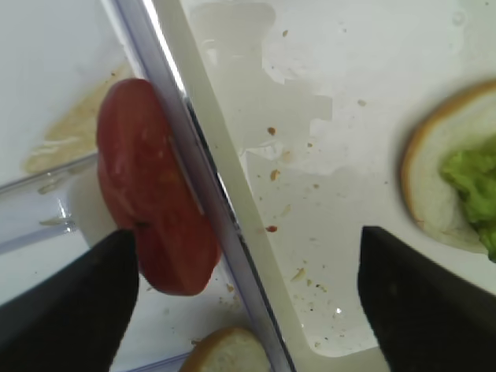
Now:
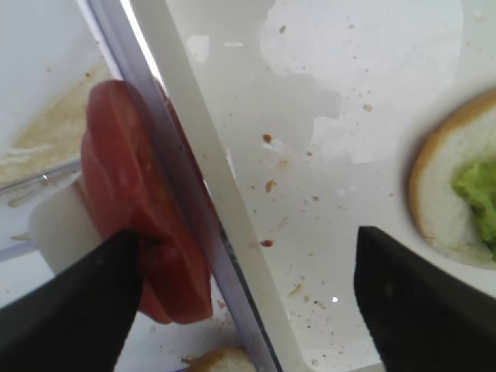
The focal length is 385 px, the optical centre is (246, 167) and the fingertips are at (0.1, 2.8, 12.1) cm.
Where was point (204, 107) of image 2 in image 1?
[216, 103]
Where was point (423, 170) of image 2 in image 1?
[412, 159]
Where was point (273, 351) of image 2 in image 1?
[279, 333]
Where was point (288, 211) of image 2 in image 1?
[291, 198]
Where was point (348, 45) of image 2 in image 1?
[343, 47]
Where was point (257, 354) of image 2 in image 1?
[265, 336]
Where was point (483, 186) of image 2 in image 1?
[467, 172]
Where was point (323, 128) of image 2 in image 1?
[321, 121]
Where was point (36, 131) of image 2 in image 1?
[65, 125]
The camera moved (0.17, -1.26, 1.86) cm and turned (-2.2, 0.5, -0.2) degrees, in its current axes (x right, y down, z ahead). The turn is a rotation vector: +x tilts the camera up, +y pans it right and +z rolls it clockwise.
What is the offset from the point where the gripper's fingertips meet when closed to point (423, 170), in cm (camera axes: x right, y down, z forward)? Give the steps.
Match in image 1: (412, 159)
Lens distortion: small
Without the rotation = (412, 159) rotated by (2.2, -0.5, 0.2) degrees = (408, 145)
Shift in y = 145 - 170 = -25 px
Pixels from centre = 145 - 167 = -22 px
Depth = (focal length * move down - pixels from centre * move ahead) / shift = (385 * (-1.26) - (-22) * 1.86) / (-25) = (-485.1 - (-40.92)) / (-25) = -444.18 / (-25) = 17.8 cm
Right of the camera = (x - centre x) * depth / focal length = (423 - 246) * 17.8 / 385 = 8.2 cm
Down from the camera = (y - centre y) * depth / focal length = (170 - 167) * 17.8 / 385 = 0.1 cm
Offset = (right, down, depth) - fingertips = (8.2, 0.1, 17.8) - (0.1, 2.8, 12.1) = (8.1, -2.7, 5.7) cm
If I closed now, would that point be between the fingertips? no
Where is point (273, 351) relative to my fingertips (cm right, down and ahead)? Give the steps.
Match in image 1: (279, 333)
Lens distortion: small
Without the rotation = (279, 333) rotated by (2.2, -0.5, 0.2) degrees = (275, 316)
Shift in y = 316 - 351 = -35 px
Pixels from centre = 316 - 167 = 149 px
Depth = (focal length * move down - pixels from centre * move ahead) / shift = (385 * (-1.26) - 149 * 1.86) / (-35) = (-485.1 - 277.14) / (-35) = -762.24 / (-35) = 21.8 cm
Right of the camera = (x - centre x) * depth / focal length = (273 - 246) * 21.8 / 385 = 1.5 cm
Down from the camera = (y - centre y) * depth / focal length = (351 - 167) * 21.8 / 385 = 10.4 cm
Offset = (right, down, depth) - fingertips = (1.5, 10.4, 21.8) - (0.1, 2.8, 12.1) = (1.4, 7.6, 9.7) cm
If I closed now, would that point be between the fingertips? no
